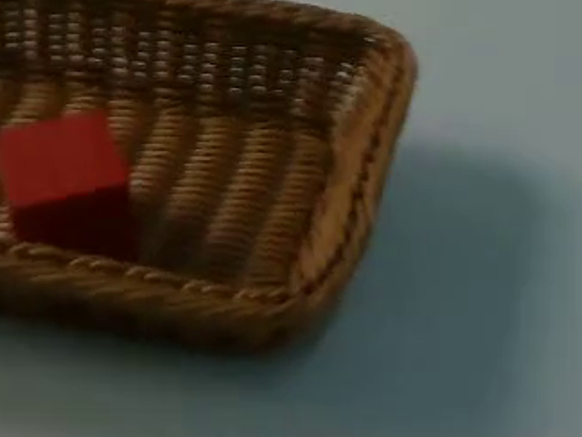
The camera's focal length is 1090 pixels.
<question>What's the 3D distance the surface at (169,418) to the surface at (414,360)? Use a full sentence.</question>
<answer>The straight-line distance between the surface at (169,418) and the surface at (414,360) is 0.108 m.</answer>
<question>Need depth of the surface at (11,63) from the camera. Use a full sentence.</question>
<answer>The distance from the camera to the surface at (11,63) is 0.610 m.</answer>
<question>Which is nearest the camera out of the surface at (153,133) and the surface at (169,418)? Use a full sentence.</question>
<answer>Measured from the camera, the closer of the surface at (153,133) and the surface at (169,418) is the surface at (169,418).</answer>
